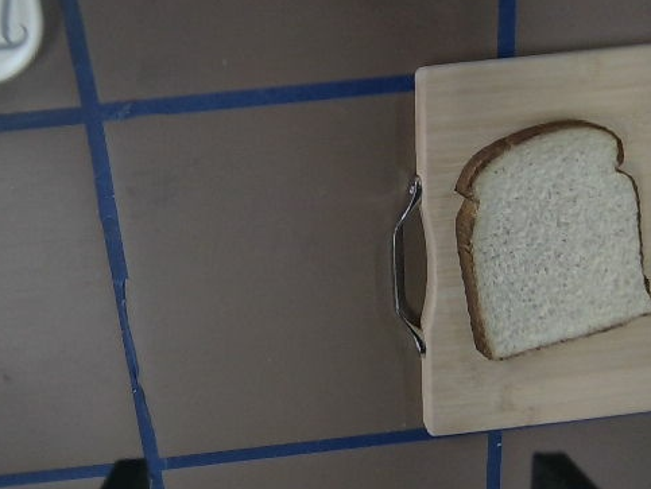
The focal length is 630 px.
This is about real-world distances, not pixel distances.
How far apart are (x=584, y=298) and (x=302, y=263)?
0.176 m

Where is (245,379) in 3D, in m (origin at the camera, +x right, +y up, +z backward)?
(-0.052, -0.088, -0.409)

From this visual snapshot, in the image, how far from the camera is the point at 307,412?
423 mm

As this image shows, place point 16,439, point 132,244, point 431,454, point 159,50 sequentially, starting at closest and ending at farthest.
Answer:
1. point 159,50
2. point 132,244
3. point 16,439
4. point 431,454

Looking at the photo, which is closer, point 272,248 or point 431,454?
point 272,248

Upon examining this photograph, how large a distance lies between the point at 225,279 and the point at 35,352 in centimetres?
13.0

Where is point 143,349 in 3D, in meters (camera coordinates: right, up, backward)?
(-0.116, -0.067, -0.395)

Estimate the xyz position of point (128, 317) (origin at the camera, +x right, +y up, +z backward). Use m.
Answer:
(-0.123, -0.046, -0.387)

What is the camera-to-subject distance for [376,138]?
0.369 metres

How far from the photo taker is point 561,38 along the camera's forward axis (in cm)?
36.2

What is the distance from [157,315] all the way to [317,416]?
0.421 feet

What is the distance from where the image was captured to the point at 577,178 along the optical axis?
0.370m

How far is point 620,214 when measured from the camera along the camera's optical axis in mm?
382

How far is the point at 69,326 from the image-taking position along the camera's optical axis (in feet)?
1.262

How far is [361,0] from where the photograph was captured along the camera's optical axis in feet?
1.126

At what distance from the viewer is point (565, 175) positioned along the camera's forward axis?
0.369 metres

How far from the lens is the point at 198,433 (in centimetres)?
41.9

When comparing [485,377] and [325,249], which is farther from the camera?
[485,377]

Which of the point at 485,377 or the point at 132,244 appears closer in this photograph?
the point at 132,244

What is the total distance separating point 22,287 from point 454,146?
0.272m

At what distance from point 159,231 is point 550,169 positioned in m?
0.231

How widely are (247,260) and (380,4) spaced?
16.6cm

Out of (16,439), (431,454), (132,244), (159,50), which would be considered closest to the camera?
(159,50)
